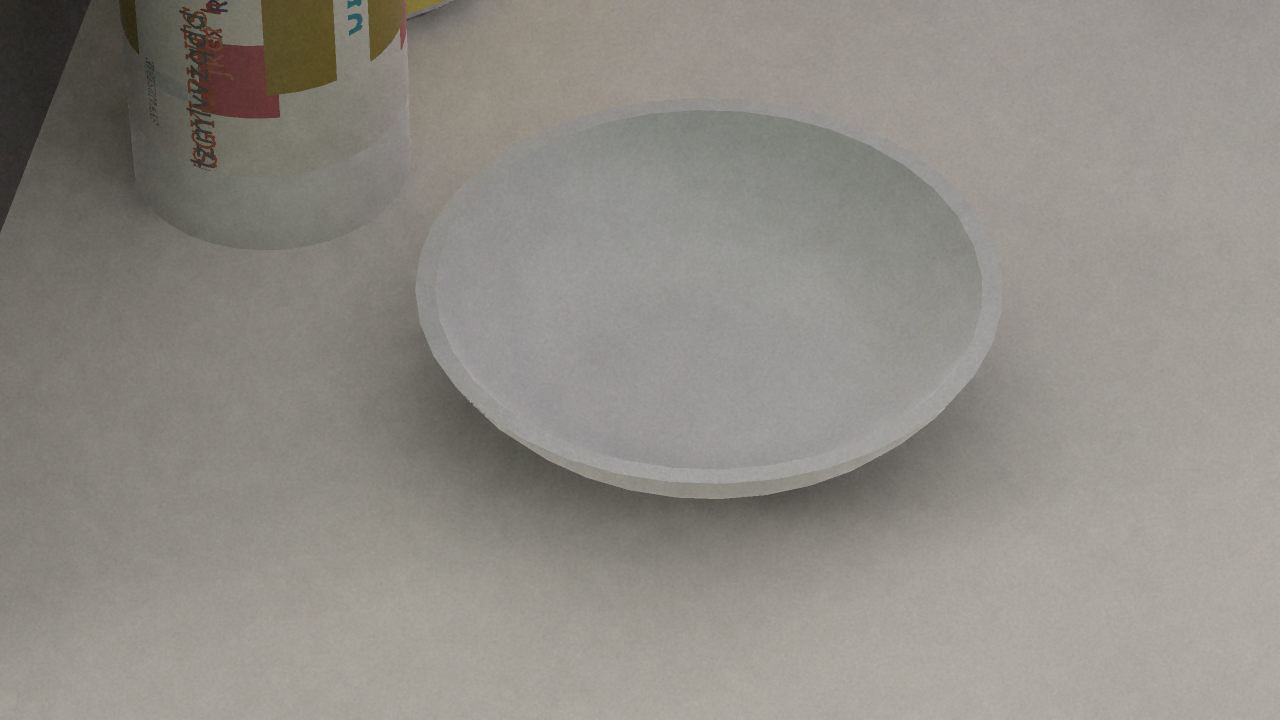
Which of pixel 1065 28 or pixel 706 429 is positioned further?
pixel 1065 28

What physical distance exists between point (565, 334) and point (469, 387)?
0.119 feet

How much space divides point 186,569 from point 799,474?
0.09 m

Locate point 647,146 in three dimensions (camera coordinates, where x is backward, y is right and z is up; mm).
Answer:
(-804, 1, 33)

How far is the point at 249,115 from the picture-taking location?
0.79 metres

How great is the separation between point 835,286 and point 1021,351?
0.03 meters

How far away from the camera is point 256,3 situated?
2.547 ft

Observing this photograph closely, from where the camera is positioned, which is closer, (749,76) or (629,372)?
(629,372)

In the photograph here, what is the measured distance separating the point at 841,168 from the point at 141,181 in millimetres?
111

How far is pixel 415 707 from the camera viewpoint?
0.73 m

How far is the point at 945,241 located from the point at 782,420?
0.04 metres

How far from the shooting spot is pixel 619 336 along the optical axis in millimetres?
788

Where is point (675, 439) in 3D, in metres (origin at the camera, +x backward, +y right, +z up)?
(-0.771, 0.005, -0.012)

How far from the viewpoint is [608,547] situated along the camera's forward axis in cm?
75.9

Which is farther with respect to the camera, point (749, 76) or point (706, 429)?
point (749, 76)

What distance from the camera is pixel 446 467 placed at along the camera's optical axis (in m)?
0.77

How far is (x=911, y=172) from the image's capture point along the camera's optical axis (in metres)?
0.79

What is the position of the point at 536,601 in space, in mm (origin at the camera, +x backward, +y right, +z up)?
(-751, -15, -35)

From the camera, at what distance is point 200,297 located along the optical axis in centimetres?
80.1

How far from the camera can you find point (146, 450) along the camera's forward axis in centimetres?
77.5

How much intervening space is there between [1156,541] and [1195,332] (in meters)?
0.05
